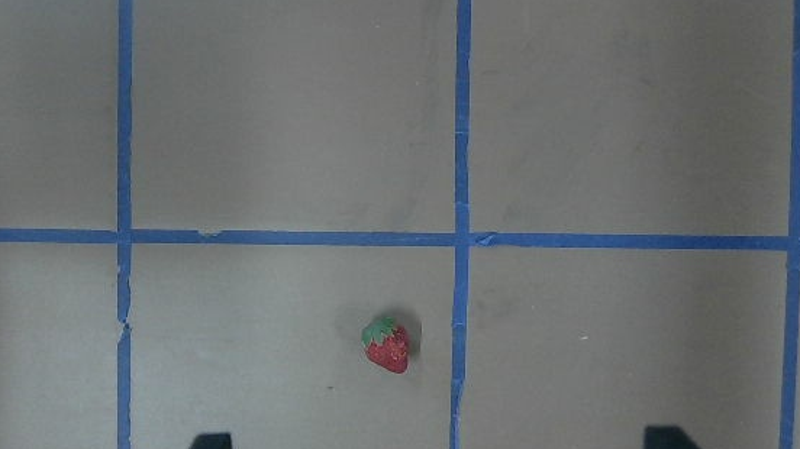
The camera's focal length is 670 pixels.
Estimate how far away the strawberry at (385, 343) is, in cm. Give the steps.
True size ~ 3.3 cm
Endpoints: (385, 317), (385, 367)
Size in pixels = 367 - 317 = 50 px
Depth = focal length * true size / size in pixels = 670 * 3.3 / 50 = 44.2 cm
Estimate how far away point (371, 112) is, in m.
0.476
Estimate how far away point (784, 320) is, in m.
0.476
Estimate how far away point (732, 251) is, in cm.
47.5
